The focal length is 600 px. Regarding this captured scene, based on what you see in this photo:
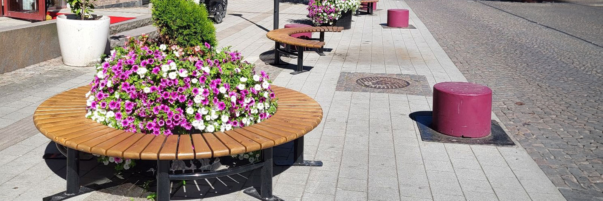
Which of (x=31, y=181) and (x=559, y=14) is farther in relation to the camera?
(x=559, y=14)

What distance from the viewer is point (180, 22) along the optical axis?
9.68 metres

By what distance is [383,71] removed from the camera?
9.57 m

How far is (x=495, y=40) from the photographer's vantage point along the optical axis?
13.9 metres

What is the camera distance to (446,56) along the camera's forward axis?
11367 mm

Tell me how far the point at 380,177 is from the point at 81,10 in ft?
20.7

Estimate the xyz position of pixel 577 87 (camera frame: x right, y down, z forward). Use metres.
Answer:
(4.04, -0.19, 8.73)

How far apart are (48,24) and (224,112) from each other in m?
6.17

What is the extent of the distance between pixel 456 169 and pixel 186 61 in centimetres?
245

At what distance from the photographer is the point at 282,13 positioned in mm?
20500

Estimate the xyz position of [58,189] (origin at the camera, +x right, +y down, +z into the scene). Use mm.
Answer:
(-1789, 658, 4391)

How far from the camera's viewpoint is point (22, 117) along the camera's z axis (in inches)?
245

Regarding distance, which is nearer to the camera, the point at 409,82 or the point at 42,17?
the point at 409,82

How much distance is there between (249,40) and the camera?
1288 cm

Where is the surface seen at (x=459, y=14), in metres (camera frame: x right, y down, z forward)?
(5.69, -3.10, 21.41)

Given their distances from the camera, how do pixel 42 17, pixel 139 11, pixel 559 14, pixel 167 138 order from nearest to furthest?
pixel 167 138 < pixel 42 17 < pixel 139 11 < pixel 559 14

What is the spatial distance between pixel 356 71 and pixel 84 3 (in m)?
4.36

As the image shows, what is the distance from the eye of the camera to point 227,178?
4.75 metres

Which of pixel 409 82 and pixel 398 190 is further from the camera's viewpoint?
pixel 409 82

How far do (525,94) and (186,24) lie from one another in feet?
17.4

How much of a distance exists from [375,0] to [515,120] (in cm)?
1315

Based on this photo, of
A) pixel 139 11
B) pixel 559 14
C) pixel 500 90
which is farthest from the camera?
pixel 559 14

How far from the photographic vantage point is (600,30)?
16.6 m
